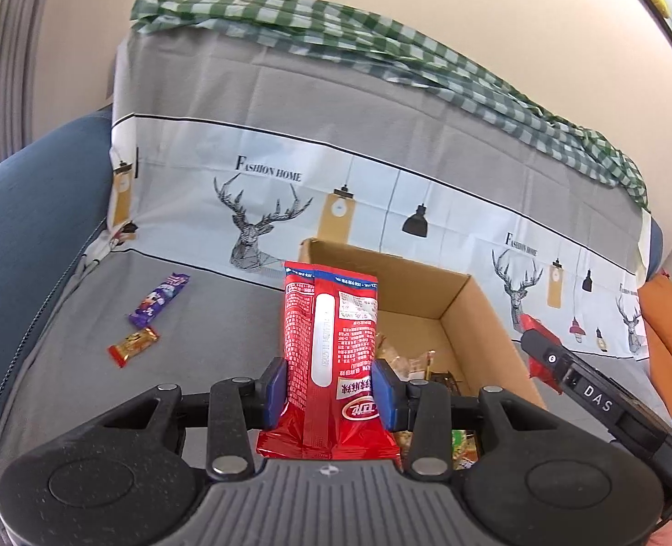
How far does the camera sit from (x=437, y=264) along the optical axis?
71.3 cm

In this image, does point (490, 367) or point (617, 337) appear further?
point (617, 337)

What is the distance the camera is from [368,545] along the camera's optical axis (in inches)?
1.60

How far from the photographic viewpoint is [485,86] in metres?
0.625

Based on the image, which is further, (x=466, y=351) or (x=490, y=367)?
(x=466, y=351)

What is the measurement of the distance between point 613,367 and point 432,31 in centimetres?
103.2

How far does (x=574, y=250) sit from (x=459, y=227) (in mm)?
425

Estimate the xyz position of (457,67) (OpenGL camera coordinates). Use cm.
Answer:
(26.8, 45.3, -61.7)

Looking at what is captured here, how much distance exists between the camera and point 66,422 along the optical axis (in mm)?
250

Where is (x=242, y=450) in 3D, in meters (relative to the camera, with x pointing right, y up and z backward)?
(-0.019, -0.037, -0.062)

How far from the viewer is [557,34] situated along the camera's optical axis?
0.640 meters

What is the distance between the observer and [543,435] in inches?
2.49

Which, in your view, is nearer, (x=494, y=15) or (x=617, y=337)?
(x=494, y=15)

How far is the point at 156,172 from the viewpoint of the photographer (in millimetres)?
562

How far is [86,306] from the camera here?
0.377m

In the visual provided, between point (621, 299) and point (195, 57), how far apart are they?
1.394m

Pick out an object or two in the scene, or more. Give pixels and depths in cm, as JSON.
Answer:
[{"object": "sofa", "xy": [45, 235], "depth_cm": 30.0}, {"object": "grey cover", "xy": [341, 115], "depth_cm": 60.4}]

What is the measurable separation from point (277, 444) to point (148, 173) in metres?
0.603
